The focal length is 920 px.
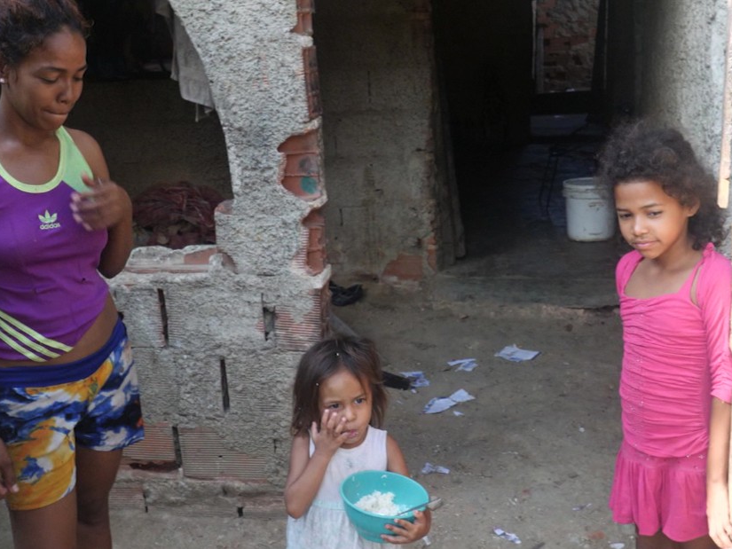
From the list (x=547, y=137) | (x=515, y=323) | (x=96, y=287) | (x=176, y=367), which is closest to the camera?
(x=96, y=287)

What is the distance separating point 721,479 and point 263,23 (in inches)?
80.1

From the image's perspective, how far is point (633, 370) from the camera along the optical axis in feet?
8.21

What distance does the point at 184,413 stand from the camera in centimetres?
362

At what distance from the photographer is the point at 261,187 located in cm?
333

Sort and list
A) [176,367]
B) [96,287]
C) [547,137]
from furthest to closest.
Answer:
[547,137], [176,367], [96,287]

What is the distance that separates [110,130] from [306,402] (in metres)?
3.97

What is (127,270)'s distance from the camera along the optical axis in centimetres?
351

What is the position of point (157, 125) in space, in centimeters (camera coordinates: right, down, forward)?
(-134, -96, 588)

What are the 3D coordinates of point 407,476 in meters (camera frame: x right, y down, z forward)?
(0.11, 0.51, 2.35)

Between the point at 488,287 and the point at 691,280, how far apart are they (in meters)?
3.61

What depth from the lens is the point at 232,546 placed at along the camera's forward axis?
3.51 meters

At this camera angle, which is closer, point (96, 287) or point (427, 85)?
point (96, 287)

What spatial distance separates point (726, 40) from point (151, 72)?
3737 mm

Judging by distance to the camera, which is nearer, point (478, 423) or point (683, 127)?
point (683, 127)

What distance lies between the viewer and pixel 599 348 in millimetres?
5265

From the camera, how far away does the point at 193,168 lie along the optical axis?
592 cm

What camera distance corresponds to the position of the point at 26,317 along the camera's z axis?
218 centimetres

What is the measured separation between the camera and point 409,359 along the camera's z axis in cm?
527

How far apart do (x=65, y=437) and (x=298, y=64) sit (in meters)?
1.55

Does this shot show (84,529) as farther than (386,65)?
No

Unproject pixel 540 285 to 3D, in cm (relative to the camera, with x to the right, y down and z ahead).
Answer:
(112, 7, 596)

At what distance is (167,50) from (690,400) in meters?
4.19
